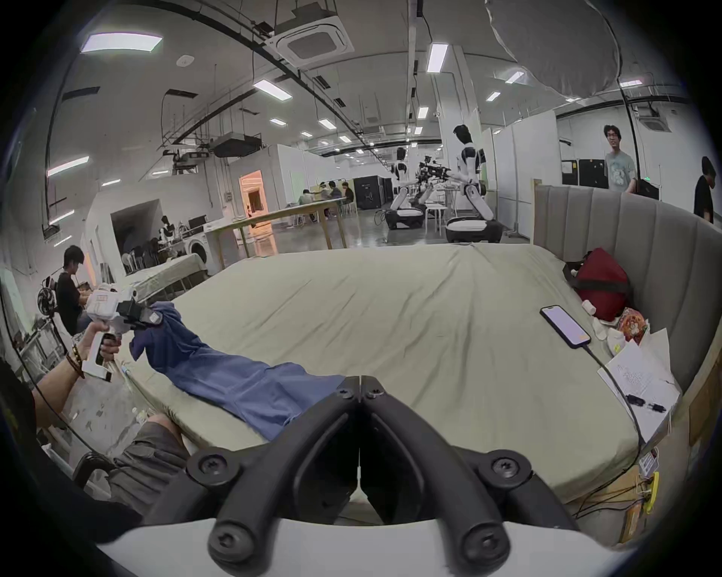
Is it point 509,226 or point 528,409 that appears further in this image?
point 509,226

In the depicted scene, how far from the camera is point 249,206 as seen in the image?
707.6 cm

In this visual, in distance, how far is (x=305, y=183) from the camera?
24.431ft

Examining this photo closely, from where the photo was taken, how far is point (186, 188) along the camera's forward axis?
528.9 cm

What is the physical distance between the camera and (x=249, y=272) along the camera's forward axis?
114.5 centimetres

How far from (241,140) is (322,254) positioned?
6.721 meters

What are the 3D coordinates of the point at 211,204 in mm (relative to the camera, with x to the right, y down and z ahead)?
(-5643, -3192, 6351)

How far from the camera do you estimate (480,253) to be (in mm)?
906

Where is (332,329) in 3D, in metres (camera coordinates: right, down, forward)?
(-0.072, 0.102, 0.525)

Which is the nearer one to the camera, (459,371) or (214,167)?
(459,371)

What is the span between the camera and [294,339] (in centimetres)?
50.2

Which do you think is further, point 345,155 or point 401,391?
point 345,155

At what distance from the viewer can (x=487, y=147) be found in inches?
123.41

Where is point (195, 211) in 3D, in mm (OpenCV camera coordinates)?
(-5880, -2741, 5770)

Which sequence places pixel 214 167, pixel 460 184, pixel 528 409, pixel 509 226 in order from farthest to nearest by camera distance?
pixel 214 167, pixel 509 226, pixel 460 184, pixel 528 409

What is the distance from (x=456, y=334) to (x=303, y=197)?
6.675 meters

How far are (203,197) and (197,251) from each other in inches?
225.80

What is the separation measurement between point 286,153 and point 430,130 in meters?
5.486

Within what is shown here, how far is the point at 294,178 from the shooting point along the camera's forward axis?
6839 mm

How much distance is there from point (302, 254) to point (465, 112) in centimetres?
597.9

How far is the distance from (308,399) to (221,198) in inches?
339.50

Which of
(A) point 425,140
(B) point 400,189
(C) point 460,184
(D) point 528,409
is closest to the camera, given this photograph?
(D) point 528,409

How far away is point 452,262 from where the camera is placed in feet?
2.752
